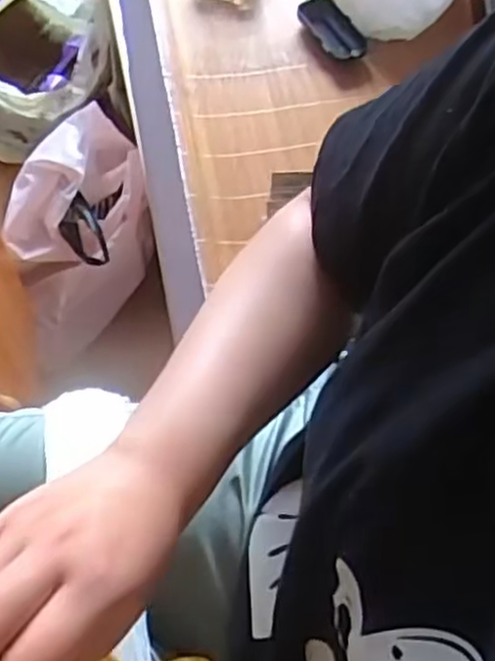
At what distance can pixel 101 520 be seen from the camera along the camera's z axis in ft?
1.038

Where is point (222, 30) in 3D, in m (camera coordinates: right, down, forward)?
(-0.034, -0.404, 0.997)

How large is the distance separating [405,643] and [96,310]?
3.016 ft

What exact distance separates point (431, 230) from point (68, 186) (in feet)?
2.790

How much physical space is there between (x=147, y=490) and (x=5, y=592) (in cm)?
8.6

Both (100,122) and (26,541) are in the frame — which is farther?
(100,122)

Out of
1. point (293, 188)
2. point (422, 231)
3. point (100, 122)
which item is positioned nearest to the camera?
point (422, 231)

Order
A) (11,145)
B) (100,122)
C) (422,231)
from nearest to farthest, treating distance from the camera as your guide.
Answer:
(422,231) → (100,122) → (11,145)

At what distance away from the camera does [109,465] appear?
356mm

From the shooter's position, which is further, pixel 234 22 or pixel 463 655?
pixel 234 22

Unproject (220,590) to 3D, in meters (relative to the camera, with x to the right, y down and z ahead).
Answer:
(-0.022, 0.205, 0.597)

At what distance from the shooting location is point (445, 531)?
11.42 inches

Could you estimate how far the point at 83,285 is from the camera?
3.719 ft

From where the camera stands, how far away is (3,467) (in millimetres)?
599

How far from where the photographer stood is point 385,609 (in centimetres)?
32.2

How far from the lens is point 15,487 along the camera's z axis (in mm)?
594

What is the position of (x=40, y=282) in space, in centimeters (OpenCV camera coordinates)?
(-31.6, -7.3, 112.5)

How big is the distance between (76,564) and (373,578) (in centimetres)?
12.6

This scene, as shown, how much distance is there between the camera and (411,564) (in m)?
0.307

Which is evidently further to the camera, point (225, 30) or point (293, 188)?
point (225, 30)

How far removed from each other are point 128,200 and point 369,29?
0.394 meters

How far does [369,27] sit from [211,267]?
0.403 m

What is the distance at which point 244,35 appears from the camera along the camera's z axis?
1.006 meters
